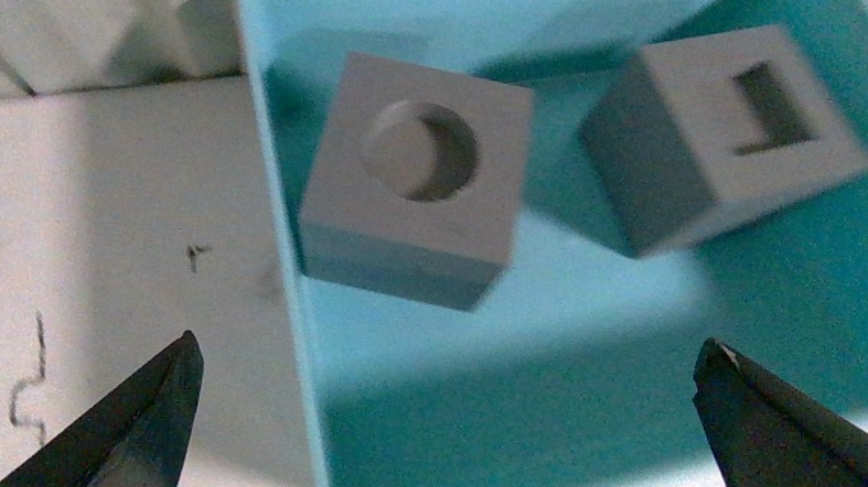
Robot, how far are your fingertips from the round-recess cube at 421,177?
a. 67 mm
b. 167 mm
c. 106 mm
b

Test item: indicate whether the square-recess cube at 725,139 is located left or right of the gripper.
a. right
b. left
a

find the forward offset of the square-recess cube at 725,139 from the fingertips along the gripper's axis
a. 79 mm
b. 186 mm
c. 122 mm
d. 52 mm
b

